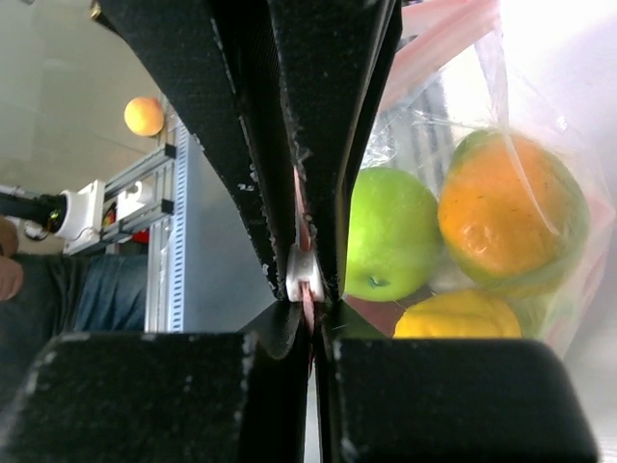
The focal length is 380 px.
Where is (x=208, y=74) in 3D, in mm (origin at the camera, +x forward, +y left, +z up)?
(63, 18, 27)

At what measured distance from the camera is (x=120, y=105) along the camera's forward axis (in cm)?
154.0

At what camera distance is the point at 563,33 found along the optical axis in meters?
0.38

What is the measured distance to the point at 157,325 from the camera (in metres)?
0.70

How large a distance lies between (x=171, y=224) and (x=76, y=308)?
1.388ft

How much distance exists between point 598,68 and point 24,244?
1.16m

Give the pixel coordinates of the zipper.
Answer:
(439, 29)

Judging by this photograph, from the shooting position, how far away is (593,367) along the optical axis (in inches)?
12.21

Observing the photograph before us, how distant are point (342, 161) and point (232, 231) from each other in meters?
0.57

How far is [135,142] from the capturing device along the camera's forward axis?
1605mm

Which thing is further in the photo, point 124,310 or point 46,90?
point 46,90

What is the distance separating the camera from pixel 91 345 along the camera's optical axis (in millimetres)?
34

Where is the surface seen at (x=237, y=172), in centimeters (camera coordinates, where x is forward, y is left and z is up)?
(7.7, 1.5, 1.3)

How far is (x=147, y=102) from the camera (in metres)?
0.81

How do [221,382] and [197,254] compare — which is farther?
[197,254]

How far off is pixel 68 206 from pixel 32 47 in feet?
2.91

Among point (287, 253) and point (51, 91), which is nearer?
point (287, 253)

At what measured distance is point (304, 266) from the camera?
101mm
